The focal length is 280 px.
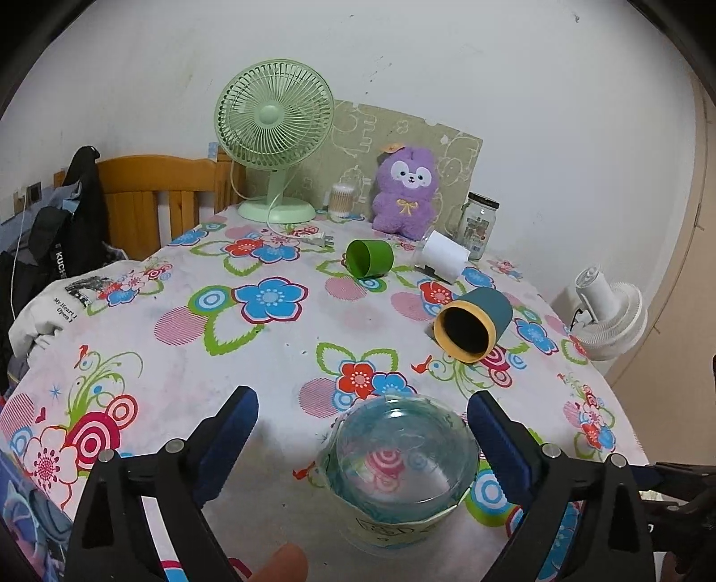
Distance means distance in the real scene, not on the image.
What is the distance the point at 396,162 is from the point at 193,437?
612 millimetres

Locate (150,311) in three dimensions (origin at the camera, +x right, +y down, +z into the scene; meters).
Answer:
(-0.222, -0.001, 0.230)

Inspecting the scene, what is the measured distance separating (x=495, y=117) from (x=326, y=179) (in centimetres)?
46.7

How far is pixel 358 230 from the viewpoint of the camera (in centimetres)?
56.3

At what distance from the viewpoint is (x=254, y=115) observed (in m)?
0.350

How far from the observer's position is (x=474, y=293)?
292 mm

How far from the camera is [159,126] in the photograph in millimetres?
488

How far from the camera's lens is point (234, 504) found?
11.8 centimetres

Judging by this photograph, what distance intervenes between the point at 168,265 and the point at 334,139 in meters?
0.478

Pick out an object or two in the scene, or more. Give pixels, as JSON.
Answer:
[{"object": "dark bag", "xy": [63, 251]}, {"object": "clear cup", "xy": [403, 461]}]

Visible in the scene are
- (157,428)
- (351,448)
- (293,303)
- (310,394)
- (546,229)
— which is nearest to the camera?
(351,448)

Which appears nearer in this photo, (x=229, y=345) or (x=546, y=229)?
(x=229, y=345)

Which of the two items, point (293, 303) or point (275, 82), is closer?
point (293, 303)

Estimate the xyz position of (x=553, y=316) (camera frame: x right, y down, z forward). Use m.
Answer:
(0.369, 0.007, 0.434)

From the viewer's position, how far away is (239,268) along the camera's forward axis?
1.103 ft

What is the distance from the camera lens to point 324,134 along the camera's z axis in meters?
0.416

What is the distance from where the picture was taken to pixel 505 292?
1.499 feet

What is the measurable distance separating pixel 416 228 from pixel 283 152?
32.0 cm
